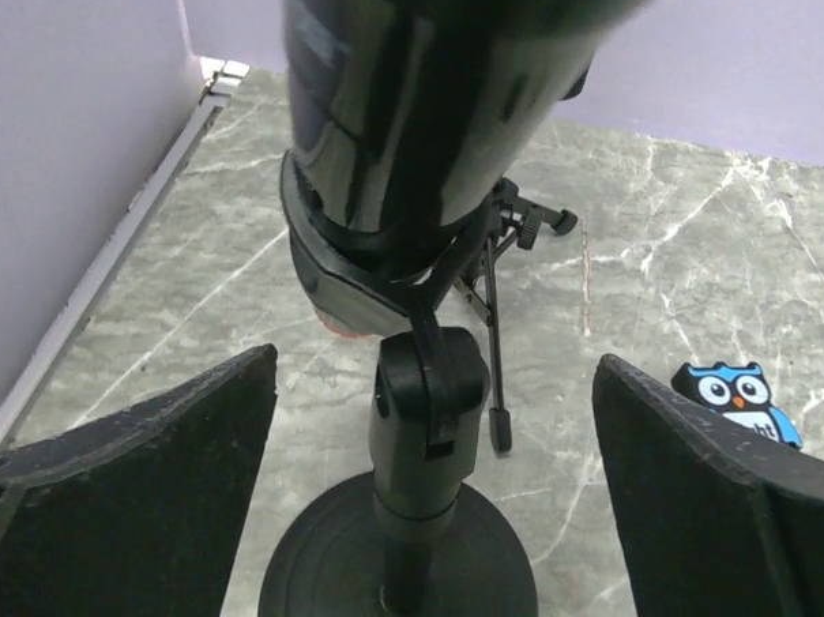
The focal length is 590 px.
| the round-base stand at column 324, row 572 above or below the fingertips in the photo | Below |
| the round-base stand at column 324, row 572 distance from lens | 239 mm |
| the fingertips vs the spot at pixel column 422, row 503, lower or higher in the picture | Higher |
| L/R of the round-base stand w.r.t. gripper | Left |
